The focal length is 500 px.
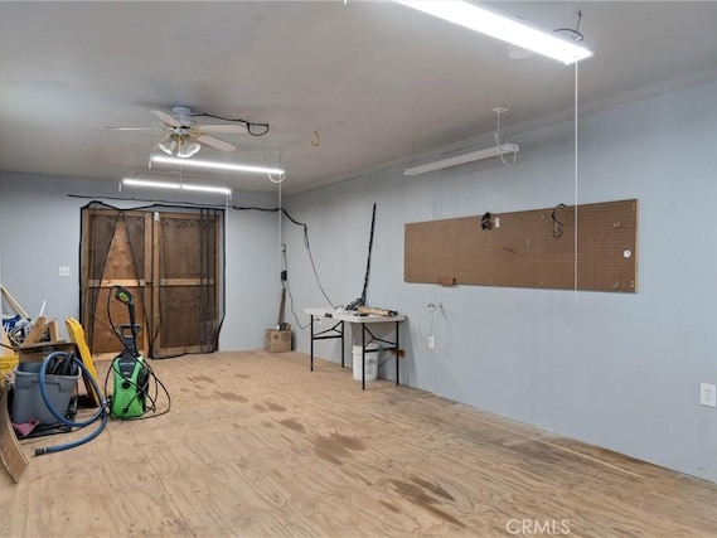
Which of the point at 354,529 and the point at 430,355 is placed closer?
the point at 354,529

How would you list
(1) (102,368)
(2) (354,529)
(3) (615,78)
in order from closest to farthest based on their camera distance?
1. (2) (354,529)
2. (3) (615,78)
3. (1) (102,368)

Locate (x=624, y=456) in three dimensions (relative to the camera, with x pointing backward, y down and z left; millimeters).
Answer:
(-3454, 1300, -1840)

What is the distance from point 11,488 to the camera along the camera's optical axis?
9.53ft

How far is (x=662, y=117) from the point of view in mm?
3338

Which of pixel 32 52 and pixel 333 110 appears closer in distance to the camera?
pixel 32 52

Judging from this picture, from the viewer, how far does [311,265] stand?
7339 millimetres

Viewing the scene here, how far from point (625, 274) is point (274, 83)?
2734mm

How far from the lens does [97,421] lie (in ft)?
13.7

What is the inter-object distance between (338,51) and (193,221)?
212 inches

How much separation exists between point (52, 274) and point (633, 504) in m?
6.81

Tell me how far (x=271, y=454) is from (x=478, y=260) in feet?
8.23

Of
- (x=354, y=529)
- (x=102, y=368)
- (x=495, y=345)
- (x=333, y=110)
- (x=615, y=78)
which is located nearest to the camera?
(x=354, y=529)

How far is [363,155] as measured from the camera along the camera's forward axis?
5286mm

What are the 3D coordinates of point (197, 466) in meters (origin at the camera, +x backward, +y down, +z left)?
(-3.25, 1.30, 1.06)

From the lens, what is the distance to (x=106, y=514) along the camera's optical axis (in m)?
2.61

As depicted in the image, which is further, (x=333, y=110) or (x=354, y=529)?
(x=333, y=110)

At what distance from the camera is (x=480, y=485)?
2.99 metres

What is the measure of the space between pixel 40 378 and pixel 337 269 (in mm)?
3811

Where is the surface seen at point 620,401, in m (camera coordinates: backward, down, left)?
(-3.53, 0.94, -1.85)

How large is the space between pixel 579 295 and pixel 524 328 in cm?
57

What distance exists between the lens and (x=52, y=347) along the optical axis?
14.9 feet

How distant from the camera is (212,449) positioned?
3.56 metres
